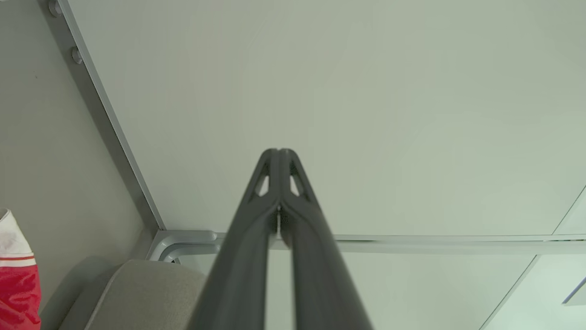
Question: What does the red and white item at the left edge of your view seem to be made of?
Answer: It seems to be made of soft fabric.

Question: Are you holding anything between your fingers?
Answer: No, there is nothing between my fingers.

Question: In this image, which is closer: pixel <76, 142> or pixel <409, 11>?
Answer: pixel <409, 11>

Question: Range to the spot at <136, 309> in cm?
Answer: 56.1cm

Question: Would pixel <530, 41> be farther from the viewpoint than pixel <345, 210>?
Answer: no

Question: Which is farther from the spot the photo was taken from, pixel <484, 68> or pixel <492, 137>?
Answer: pixel <492, 137>

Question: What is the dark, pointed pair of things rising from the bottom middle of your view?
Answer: It is the pair of fingers of my gripper.

